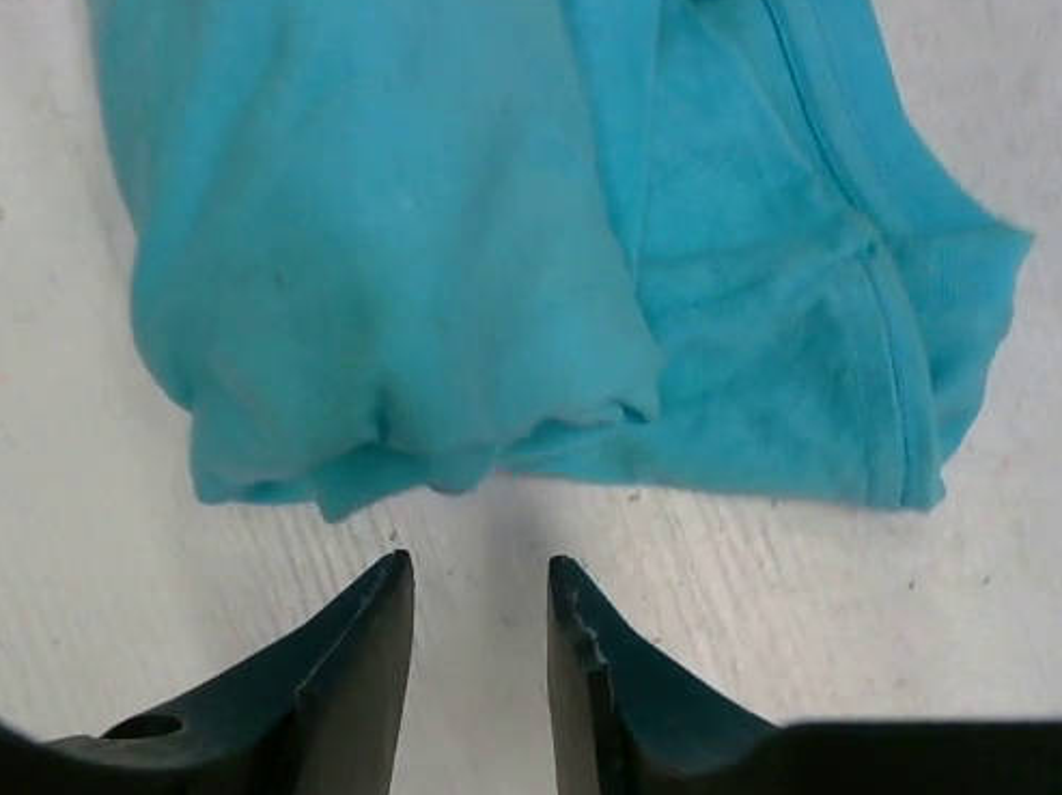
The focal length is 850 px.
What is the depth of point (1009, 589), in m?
0.197
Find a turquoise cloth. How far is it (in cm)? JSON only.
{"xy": [595, 218], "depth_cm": 16.3}
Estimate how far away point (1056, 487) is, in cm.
19.6
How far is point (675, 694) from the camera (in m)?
0.086
